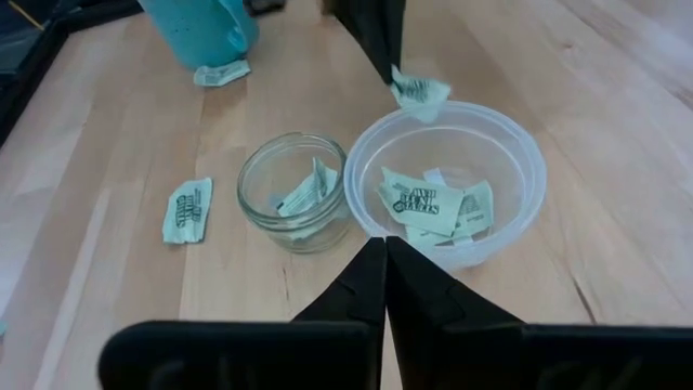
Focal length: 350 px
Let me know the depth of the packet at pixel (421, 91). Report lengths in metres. The depth is 0.257 m.
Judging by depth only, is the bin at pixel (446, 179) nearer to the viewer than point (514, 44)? yes
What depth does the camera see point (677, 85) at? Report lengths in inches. 10.4 in, roughly.
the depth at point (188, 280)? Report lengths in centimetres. That's 24.2 cm.
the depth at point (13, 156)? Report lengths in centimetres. It's 37.1 cm away.
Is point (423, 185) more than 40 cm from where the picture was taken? no
